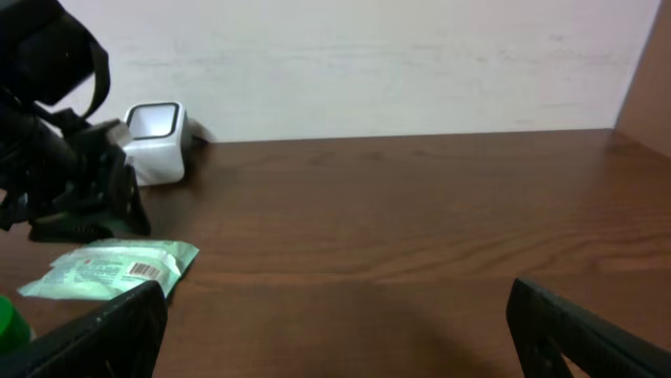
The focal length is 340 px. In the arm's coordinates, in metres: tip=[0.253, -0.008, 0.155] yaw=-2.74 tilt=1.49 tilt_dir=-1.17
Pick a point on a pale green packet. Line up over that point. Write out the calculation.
Pale green packet: pixel (96, 272)
Spot straight below the gripper: below the picture
Gap right in the picture ≈ -0.218 m
Gap up in the picture ≈ 0.160 m
Picture right, in the arm's axes = (cos(yaw), sin(yaw)) = (cos(-2.74), sin(-2.74)) = (-0.920, -0.391)
Picture up, in the arm's axes = (-sin(yaw), cos(yaw)) = (0.391, -0.920)
Move = gap right * picture right + gap up * picture up = -0.218 * (-0.920, -0.391) + 0.160 * (0.391, -0.920) = (0.263, -0.062) m
New position = tip + move = (0.253, -0.008) + (0.263, -0.062) = (0.516, -0.070) m
Distance to move = sqrt(0.263^2 + (-0.062)^2) = 0.270 m
Lined up before moving (within 0.02 m)? 0.270 >= 0.02, so no
